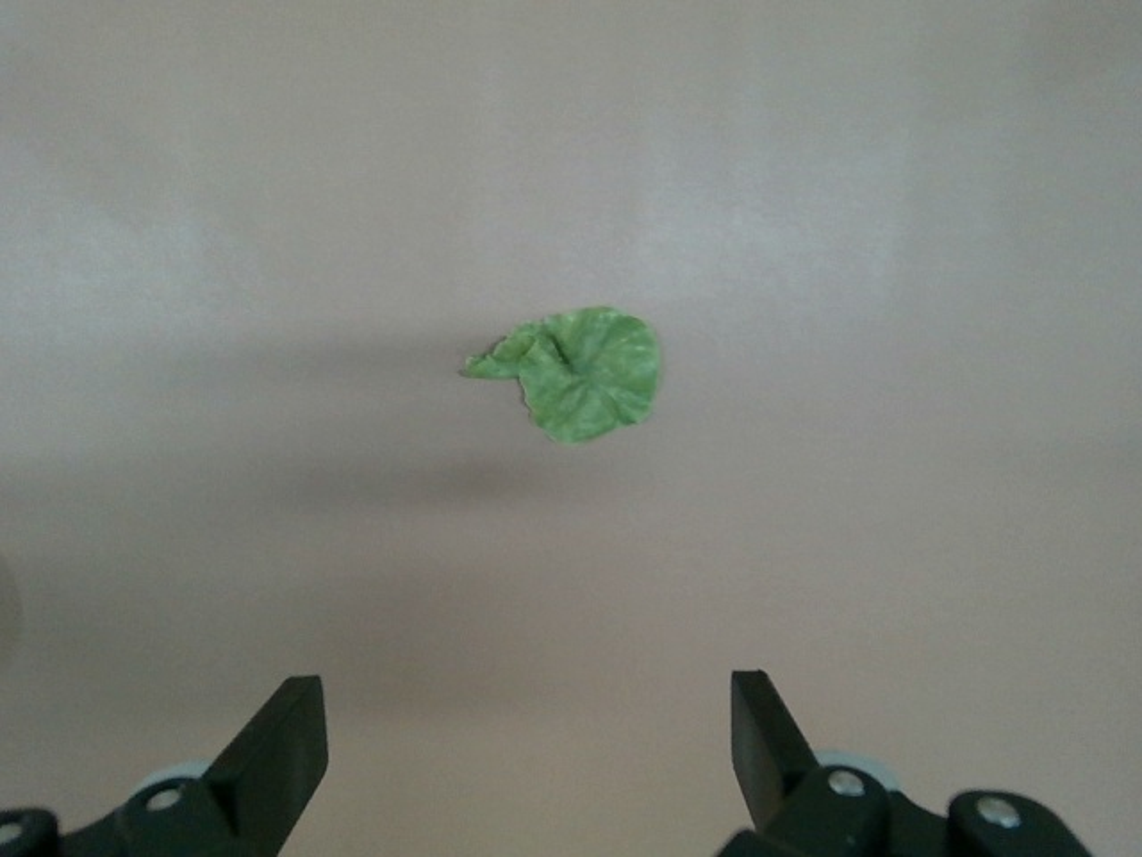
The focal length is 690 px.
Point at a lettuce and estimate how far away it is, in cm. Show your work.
Pixel: (580, 374)
Endpoints: (548, 316), (585, 441)
Size in the image = sqrt((585 - 548)^2 + (441 - 316)^2) = 130 px
Physical size ≈ 10.3 cm
Depth = focal length * physical size / size in the image = 690 * 10.3 / 130 = 54.7 cm
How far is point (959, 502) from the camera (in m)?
0.557
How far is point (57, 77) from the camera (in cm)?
52.1
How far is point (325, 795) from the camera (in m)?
0.630
